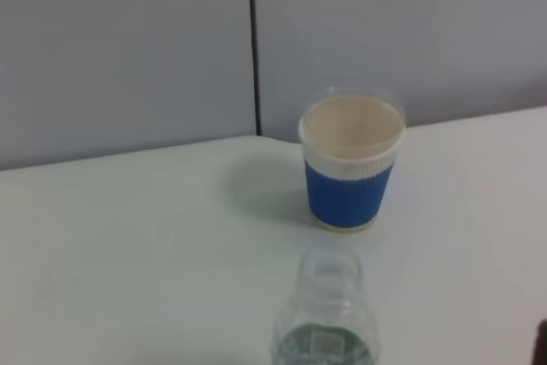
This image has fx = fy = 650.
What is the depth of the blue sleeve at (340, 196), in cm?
49.9
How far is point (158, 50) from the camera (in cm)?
55.3
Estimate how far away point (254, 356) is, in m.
0.46
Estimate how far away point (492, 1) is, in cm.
56.1
